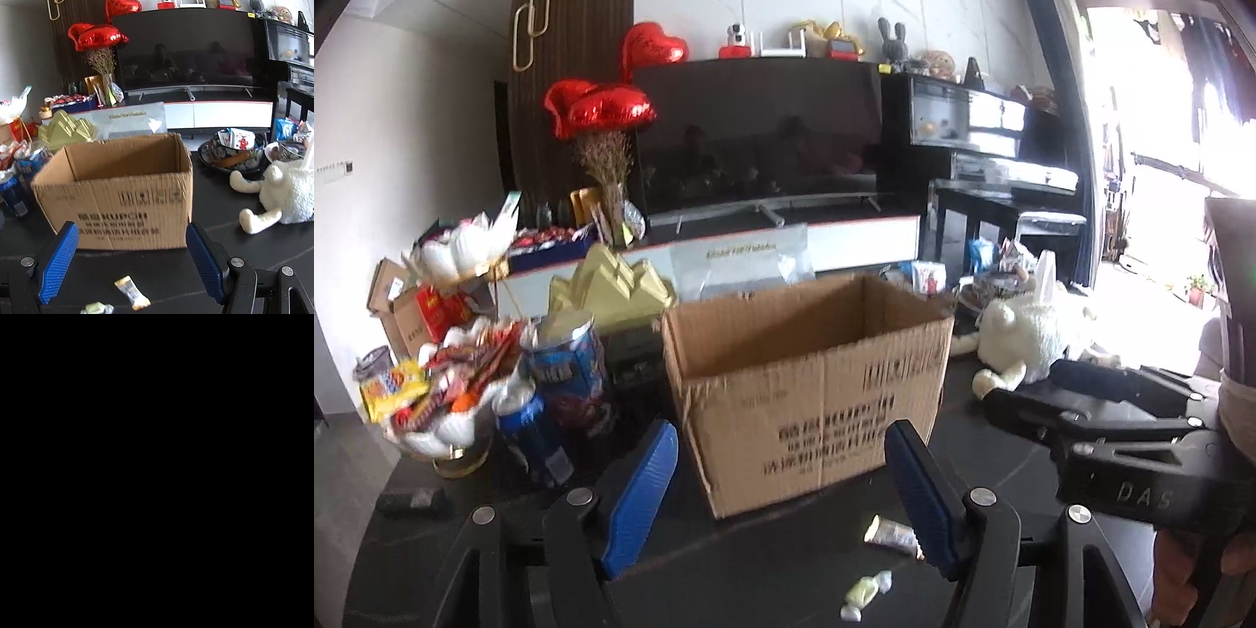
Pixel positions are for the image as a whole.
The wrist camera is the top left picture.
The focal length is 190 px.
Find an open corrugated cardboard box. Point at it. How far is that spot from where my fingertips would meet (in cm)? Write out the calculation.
Where the fingertips would meet: pixel (133, 224), depth ≈ 12.9 cm
Open corrugated cardboard box: pixel (119, 197), depth ≈ 24.5 cm
Forward = object depth − fingertip depth = 24.5 − 12.9 = 11.6 cm
Right of the fingertips ≈ -1.7 cm
Down from the fingertips ≈ -0.3 cm
Straight-line distance = √(forward² + right² + down²) = √(11.6² + (-1.7)² + (-0.3)²) = 11.7 cm
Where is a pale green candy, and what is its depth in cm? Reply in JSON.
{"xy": [95, 309], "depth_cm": 22.0}
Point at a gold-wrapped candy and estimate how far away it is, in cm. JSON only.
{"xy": [132, 293], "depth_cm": 23.7}
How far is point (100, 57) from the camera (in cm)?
135.6
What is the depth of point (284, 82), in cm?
94.8
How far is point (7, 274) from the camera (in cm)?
6.4
